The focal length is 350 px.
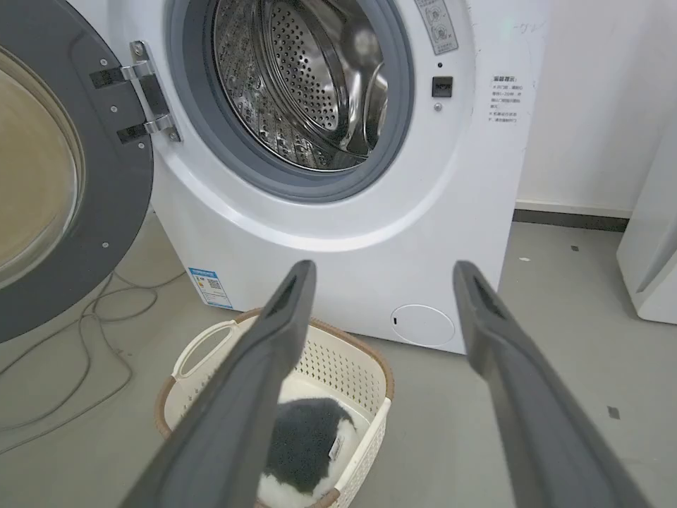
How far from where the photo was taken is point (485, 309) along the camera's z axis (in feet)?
0.293

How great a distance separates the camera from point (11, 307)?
47.1cm

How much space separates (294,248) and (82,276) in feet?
0.986

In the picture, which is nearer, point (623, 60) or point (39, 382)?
point (623, 60)

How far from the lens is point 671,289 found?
55.3 cm

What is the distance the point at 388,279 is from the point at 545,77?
2.013 ft

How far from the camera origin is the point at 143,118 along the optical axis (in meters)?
0.516

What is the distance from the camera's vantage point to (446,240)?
47.2 centimetres

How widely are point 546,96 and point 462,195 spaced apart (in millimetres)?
548

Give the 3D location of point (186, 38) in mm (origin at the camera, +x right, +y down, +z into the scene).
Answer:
(-199, -283, 467)

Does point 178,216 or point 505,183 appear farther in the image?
point 178,216

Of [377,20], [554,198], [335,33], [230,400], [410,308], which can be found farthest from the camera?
[554,198]

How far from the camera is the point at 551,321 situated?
0.672 metres

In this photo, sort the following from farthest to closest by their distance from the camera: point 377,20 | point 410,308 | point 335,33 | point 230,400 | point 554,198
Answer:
point 554,198
point 335,33
point 410,308
point 377,20
point 230,400

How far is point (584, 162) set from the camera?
79.4 centimetres

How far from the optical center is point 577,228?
0.891m

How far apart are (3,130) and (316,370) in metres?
0.530

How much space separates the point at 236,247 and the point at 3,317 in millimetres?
316

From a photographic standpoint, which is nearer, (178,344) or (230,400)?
(230,400)

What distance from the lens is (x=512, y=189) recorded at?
39.2cm

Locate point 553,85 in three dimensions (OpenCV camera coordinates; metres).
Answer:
(0.492, -0.390, 0.732)

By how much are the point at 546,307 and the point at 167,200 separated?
0.778 meters

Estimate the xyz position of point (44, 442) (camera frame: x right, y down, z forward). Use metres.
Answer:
(-0.518, 0.333, 0.643)
